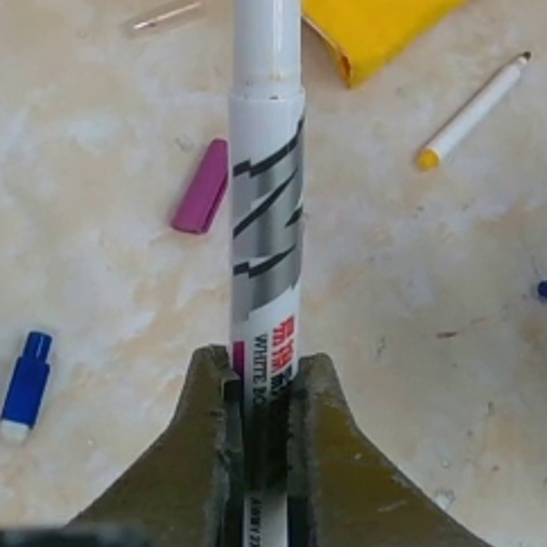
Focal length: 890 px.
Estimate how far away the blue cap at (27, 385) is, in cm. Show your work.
Physical size ≈ 3.8 cm
Edge pixels: (11, 439), (43, 332)
Size in pixels = √((43 - 11)² + (439 - 332)²) = 112 px
Distance = focal length · physical size / size in pixels = 890 · 3.8 / 112 = 30.2 cm
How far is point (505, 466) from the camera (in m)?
0.363
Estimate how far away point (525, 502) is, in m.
0.360
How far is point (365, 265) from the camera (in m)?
0.369
